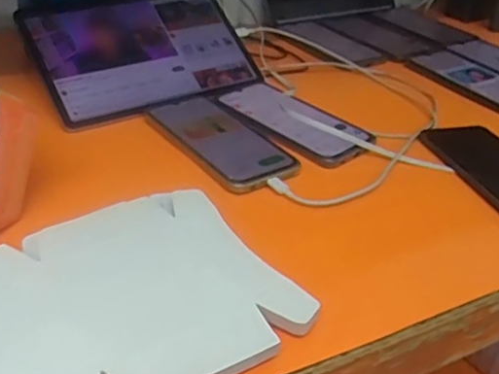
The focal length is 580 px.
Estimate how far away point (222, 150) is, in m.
0.579
